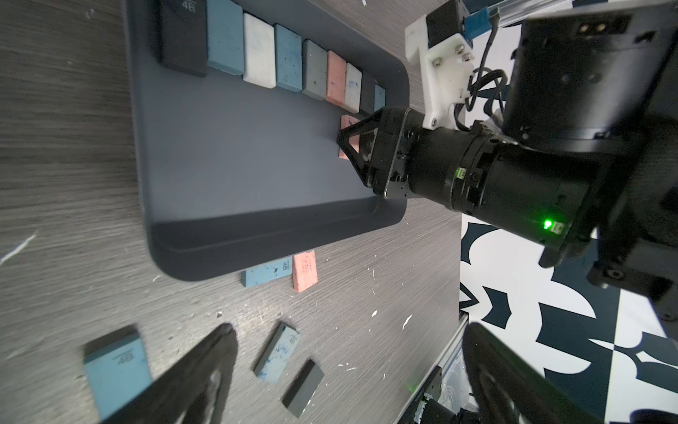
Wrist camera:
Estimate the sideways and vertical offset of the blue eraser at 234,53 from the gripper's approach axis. Move the gripper 8.1 cm to the left and 10.2 cm up.
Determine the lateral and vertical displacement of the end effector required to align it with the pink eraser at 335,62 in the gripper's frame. In the gripper's frame, pointing the fingers straight at the pink eraser at 335,62 calls for a shift of 1.0 cm to the left and 10.0 cm up.
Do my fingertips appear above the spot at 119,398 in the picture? Yes.
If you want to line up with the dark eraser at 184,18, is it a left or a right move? Left, I think.
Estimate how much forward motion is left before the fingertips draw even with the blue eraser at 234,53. Estimated 13.8 cm.
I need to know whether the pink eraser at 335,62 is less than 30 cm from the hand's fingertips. Yes.
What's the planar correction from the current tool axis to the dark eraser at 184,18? The alignment correction needed for the dark eraser at 184,18 in the gripper frame is 10.2 cm to the left and 11.9 cm up.
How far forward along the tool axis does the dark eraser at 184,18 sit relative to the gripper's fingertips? Still 12.1 cm.
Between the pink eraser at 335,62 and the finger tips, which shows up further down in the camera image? The finger tips are further down in the camera image.
